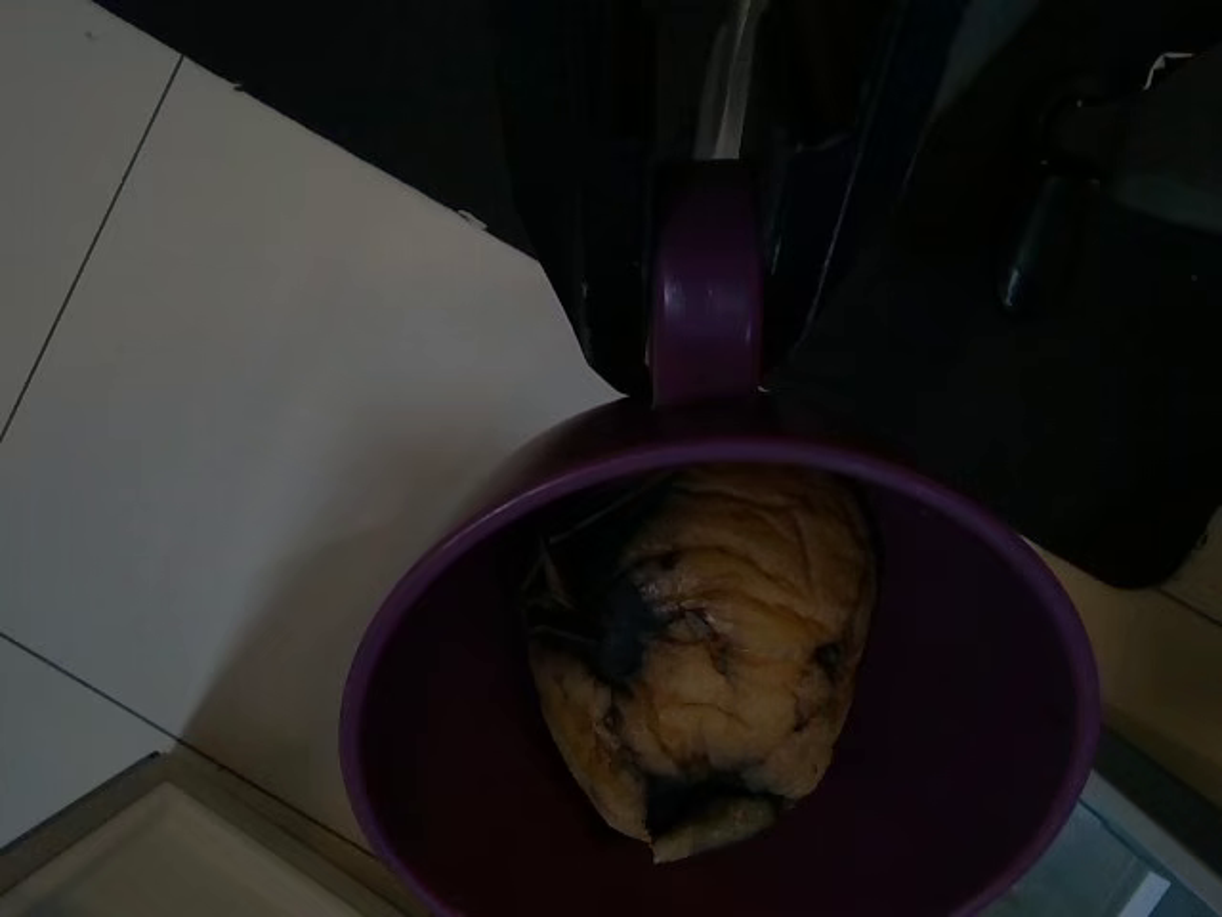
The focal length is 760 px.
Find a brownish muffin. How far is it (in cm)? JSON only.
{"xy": [701, 650], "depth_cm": 11.2}
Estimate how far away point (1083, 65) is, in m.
0.617
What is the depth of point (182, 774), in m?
0.573
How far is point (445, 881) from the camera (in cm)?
12.1
